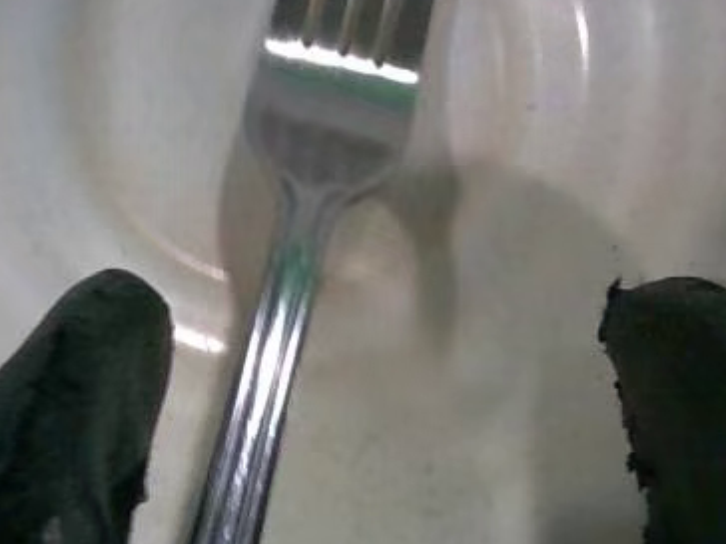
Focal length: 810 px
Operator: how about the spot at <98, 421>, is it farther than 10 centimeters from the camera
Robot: no
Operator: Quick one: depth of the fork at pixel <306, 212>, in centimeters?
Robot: Somewhere near 12.1 centimeters.
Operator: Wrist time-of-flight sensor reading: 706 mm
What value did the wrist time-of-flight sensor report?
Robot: The wrist time-of-flight sensor reported 706 mm.
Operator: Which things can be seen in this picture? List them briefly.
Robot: A metal fork, a pale glossy surface, two dark gripper fingers
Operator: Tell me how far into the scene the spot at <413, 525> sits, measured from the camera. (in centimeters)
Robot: That's 12.3 centimeters.
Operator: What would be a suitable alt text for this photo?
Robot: A shiny metal fork lies on a pale, glossy surface between two dark gripper fingers.
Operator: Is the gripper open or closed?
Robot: The gripper is open, with a wide gap between its fingers.
